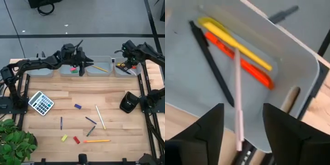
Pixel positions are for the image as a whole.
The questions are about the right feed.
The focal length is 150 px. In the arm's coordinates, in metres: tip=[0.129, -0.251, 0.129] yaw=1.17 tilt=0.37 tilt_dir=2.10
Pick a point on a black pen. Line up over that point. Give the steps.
Black pen: at (212, 64)
Going straight down, the gripper lands at: (219, 90)
Error right in the image ≈ -0.011 m
Error up in the image ≈ 0.040 m
Image right, in the arm's axes = (cos(yaw), sin(yaw)) = (cos(1.17), sin(1.17)) = (0.390, 0.921)
Image up, in the arm's axes = (-sin(yaw), cos(yaw)) = (-0.921, 0.390)
Move = error right * image right + error up * image up = -0.011 * (0.390, 0.921) + 0.040 * (-0.921, 0.390) = (-0.041, 0.005) m
Target = tip + move = (0.129, -0.251) + (-0.041, 0.005) = (0.088, -0.246) m
Length of the move = sqrt((-0.041)^2 + 0.005^2) = 0.041 m
Already lined up (within 0.02 m)? 0.041 >= 0.02, so no
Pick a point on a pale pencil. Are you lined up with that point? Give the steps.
Pale pencil: at (237, 91)
Going straight down, the gripper lands at: (219, 90)
Error right in the image ≈ 0.026 m
Error up in the image ≈ -0.002 m
Image right, in the arm's axes = (cos(yaw), sin(yaw)) = (cos(1.17), sin(1.17)) = (0.390, 0.921)
Image up, in the arm's axes = (-sin(yaw), cos(yaw)) = (-0.921, 0.390)
Move = error right * image right + error up * image up = 0.026 * (0.390, 0.921) + (-0.002) * (-0.921, 0.390) = (0.012, 0.023) m
Target = tip + move = (0.129, -0.251) + (0.012, 0.023) = (0.141, -0.228) m
Length of the move = sqrt(0.012^2 + 0.023^2) = 0.026 m
Lined up (within 0.02 m)? 0.026 >= 0.02, so no
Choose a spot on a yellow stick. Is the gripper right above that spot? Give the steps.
Yellow stick: at (235, 43)
Going straight down, the gripper lands at: (219, 90)
Error right in the image ≈ 0.023 m
Error up in the image ≈ 0.072 m
Image right, in the arm's axes = (cos(yaw), sin(yaw)) = (cos(1.17), sin(1.17)) = (0.390, 0.921)
Image up, in the arm's axes = (-sin(yaw), cos(yaw)) = (-0.921, 0.390)
Move = error right * image right + error up * image up = 0.023 * (0.390, 0.921) + 0.072 * (-0.921, 0.390) = (-0.057, 0.049) m
Target = tip + move = (0.129, -0.251) + (-0.057, 0.049) = (0.072, -0.202) m
Length of the move = sqrt((-0.057)^2 + 0.049^2) = 0.075 m
Lined up (within 0.02 m)? 0.075 >= 0.02, so no
